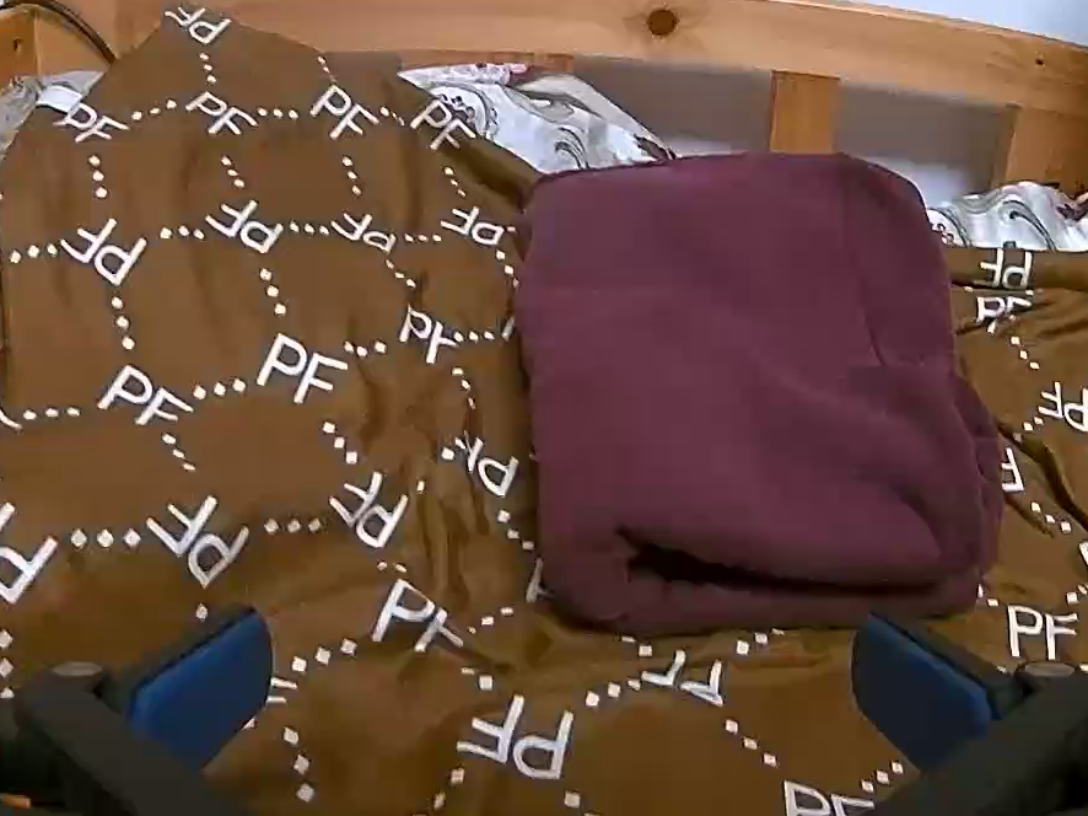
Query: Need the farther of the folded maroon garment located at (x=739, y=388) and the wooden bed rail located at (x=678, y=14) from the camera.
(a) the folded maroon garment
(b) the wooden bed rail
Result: b
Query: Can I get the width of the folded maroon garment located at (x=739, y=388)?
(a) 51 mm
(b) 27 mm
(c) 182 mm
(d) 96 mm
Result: c
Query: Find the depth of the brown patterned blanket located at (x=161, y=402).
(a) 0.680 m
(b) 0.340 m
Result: b
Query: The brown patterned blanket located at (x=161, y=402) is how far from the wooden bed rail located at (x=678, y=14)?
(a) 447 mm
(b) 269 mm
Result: a
